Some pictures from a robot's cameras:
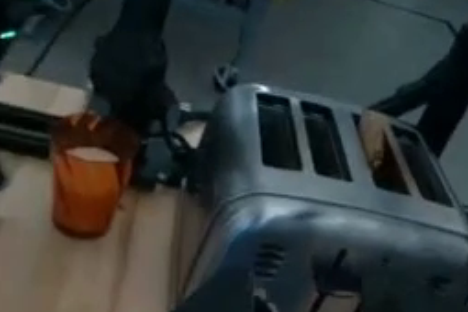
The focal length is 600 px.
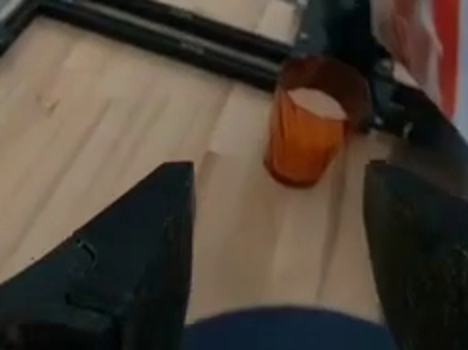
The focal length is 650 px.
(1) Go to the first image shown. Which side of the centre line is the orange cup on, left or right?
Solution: left
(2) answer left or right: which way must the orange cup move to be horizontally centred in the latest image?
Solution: left
